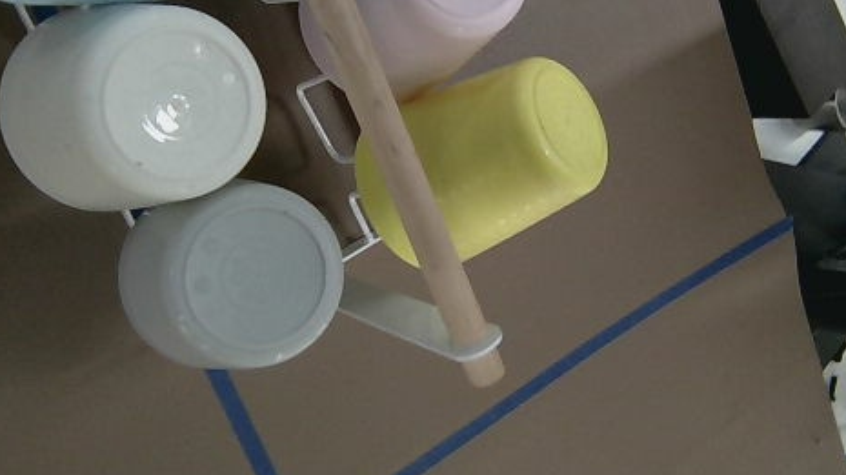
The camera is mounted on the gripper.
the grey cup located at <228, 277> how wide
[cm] 7.4 centimetres
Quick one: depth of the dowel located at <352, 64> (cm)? 25.8 centimetres
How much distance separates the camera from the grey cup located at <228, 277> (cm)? 25.7 centimetres
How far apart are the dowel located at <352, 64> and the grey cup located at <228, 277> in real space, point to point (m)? 0.075 metres
